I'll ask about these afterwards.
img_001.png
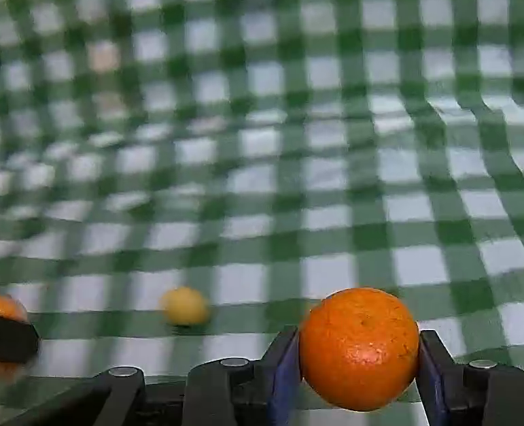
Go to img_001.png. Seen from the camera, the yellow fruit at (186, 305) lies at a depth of 12 inches.
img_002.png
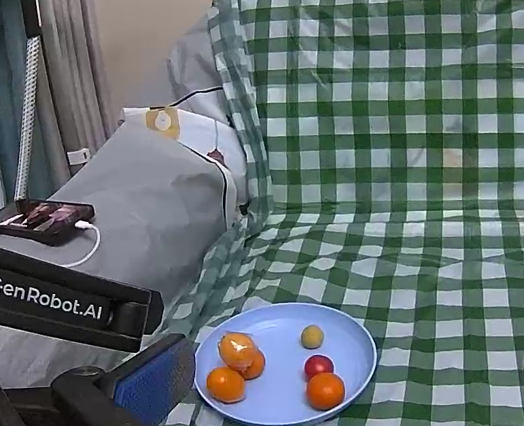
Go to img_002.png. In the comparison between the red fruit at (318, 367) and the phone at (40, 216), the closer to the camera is the red fruit.
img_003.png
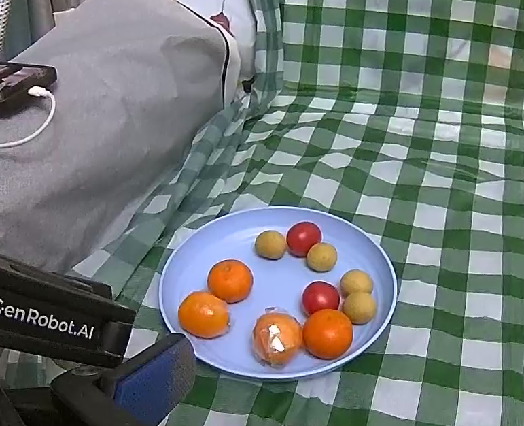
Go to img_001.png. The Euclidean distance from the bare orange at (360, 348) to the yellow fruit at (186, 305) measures 8 inches.
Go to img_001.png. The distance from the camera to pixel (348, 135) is 17 inches.
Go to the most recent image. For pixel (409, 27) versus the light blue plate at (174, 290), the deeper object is pixel (409, 27).
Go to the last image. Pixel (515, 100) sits 25 inches from the camera.
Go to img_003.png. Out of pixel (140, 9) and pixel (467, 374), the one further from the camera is pixel (140, 9).
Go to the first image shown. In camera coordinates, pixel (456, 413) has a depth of 3 inches.
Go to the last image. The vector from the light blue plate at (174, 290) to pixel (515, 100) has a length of 21 inches.
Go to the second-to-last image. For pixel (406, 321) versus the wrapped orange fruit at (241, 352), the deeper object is pixel (406, 321).
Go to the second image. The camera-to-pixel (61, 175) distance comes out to 42 inches.
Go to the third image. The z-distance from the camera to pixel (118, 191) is 20 inches.
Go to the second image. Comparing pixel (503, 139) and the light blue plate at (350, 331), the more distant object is pixel (503, 139).
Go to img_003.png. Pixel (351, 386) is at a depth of 14 inches.
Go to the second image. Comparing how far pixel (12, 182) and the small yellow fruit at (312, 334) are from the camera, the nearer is the small yellow fruit at (312, 334).
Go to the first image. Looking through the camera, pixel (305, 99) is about 20 inches away.
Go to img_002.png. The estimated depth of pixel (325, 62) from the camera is 32 inches.
